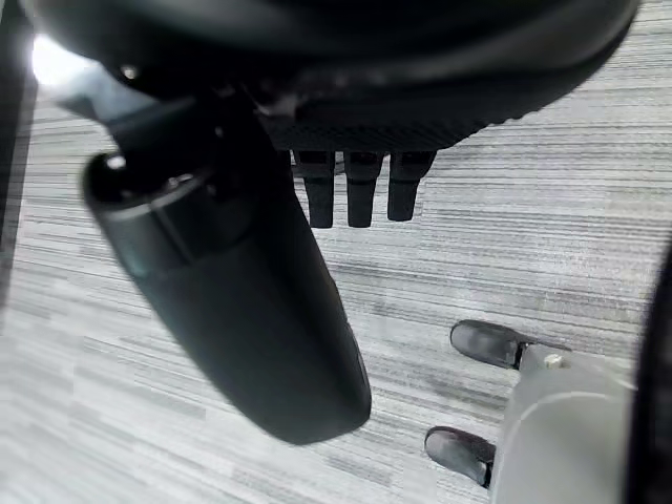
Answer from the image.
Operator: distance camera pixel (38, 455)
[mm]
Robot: 955 millimeters
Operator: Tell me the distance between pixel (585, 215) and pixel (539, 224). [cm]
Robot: 6.8 centimeters
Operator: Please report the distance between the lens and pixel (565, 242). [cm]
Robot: 53.1 centimeters
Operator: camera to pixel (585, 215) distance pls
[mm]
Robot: 525 millimeters
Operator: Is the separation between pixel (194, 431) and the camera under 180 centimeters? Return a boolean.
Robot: true
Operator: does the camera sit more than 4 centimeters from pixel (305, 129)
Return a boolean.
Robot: true
